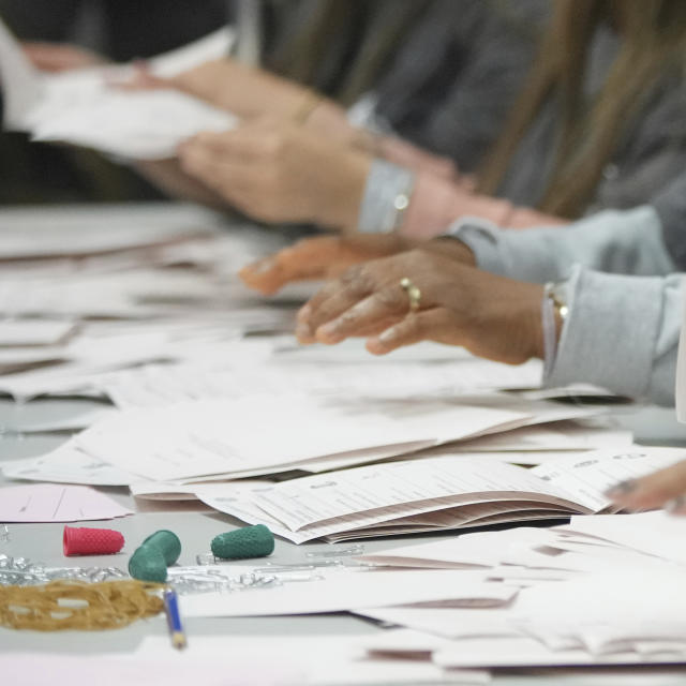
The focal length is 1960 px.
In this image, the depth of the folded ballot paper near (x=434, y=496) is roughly 116.0 cm.
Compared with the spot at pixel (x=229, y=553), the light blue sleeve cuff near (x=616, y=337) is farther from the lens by 29.1 cm.
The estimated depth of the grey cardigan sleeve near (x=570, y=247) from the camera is 172.6 cm.
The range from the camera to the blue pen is 100.7 cm.
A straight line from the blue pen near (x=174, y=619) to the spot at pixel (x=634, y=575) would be 24.3 cm long.
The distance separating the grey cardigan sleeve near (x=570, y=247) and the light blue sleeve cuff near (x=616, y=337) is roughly 33.9 cm.
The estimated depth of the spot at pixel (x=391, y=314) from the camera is 139.9 cm.
